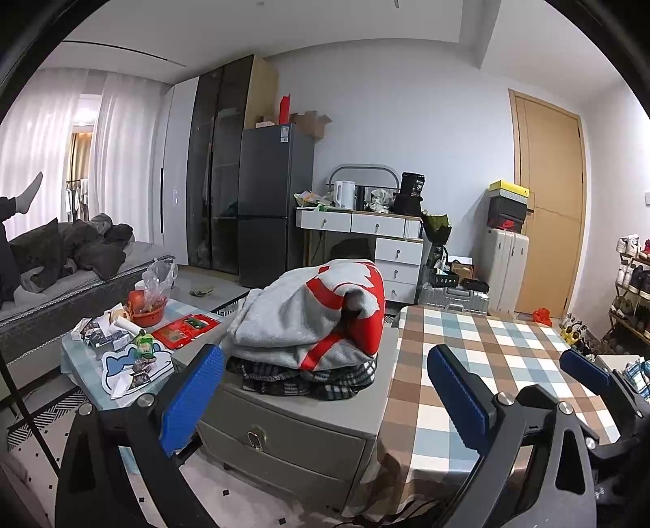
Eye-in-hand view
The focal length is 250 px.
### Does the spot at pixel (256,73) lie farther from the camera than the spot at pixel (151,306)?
yes

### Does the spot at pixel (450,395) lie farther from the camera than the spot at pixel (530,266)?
no

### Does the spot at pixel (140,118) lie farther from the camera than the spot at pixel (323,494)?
yes

